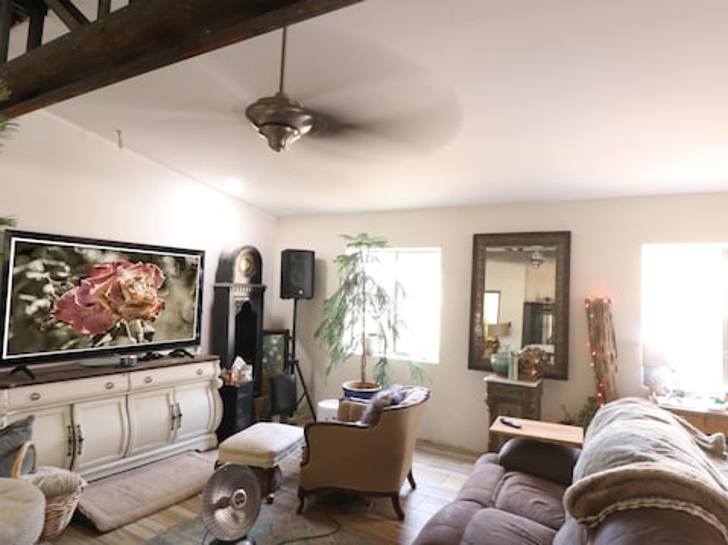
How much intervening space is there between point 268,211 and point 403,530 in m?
3.71

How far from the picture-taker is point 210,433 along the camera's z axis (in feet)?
13.8

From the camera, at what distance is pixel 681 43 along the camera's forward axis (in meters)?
1.81

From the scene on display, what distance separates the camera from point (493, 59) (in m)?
2.08

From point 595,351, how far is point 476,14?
2678mm

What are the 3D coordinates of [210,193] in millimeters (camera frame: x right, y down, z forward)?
(-1564, -812, 4696)

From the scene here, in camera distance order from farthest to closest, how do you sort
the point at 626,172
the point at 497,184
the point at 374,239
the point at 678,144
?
the point at 374,239 → the point at 497,184 → the point at 626,172 → the point at 678,144

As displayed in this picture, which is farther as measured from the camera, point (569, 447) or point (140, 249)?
point (140, 249)

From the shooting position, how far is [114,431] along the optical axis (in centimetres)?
349

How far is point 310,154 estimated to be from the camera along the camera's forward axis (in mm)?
3474

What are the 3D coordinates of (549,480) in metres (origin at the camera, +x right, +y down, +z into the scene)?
(1.04, 1.17, 2.46)

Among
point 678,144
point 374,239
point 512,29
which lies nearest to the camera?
point 512,29

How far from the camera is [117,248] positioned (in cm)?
375

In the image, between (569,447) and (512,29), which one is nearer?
(512,29)

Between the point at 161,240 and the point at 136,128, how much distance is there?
111cm

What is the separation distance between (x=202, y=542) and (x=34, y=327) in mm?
1973

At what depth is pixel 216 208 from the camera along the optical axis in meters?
4.75

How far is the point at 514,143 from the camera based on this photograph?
288 centimetres

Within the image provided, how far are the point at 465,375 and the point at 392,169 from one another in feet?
6.73

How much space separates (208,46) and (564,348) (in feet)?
11.4

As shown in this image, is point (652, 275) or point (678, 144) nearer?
point (678, 144)

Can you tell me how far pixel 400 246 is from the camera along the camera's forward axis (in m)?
4.65

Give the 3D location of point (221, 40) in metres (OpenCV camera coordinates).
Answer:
(-0.37, -0.60, 1.18)
